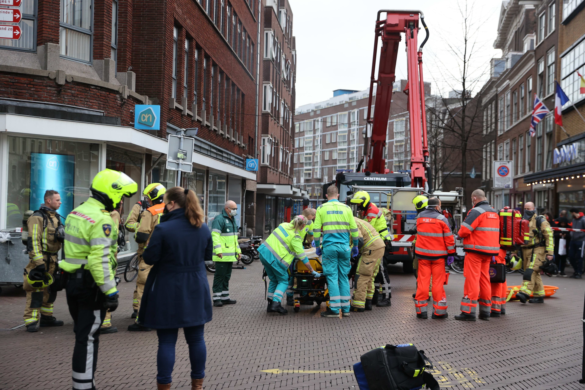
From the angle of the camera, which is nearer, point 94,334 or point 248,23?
point 94,334

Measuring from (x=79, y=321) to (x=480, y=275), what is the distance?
249 inches

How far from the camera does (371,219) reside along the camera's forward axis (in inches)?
405

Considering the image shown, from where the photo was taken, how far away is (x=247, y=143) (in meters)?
29.7

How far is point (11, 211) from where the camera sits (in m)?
10.5

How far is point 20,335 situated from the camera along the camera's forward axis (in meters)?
6.74

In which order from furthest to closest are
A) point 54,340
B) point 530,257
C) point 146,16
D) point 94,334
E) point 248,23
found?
1. point 248,23
2. point 146,16
3. point 530,257
4. point 54,340
5. point 94,334

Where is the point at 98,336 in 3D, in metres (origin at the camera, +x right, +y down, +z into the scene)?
(-1.49, 1.09, 4.15)

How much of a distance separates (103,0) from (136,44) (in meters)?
2.57

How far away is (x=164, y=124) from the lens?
606 inches

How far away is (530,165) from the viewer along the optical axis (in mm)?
31969

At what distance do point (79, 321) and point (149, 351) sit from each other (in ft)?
6.93

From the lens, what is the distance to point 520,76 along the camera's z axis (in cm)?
3409

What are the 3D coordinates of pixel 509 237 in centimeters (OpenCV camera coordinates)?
(367, 72, 914)

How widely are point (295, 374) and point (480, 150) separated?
80.6ft

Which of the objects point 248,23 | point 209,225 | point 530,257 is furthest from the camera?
point 248,23

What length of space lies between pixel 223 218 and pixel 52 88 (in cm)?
478

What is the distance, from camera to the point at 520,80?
3403cm

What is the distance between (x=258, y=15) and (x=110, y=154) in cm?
2241

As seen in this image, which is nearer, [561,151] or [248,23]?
[561,151]

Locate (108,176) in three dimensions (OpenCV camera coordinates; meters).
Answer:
(-1.52, -0.15, 4.43)

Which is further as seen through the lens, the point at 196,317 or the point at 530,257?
the point at 530,257

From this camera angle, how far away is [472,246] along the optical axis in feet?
27.5
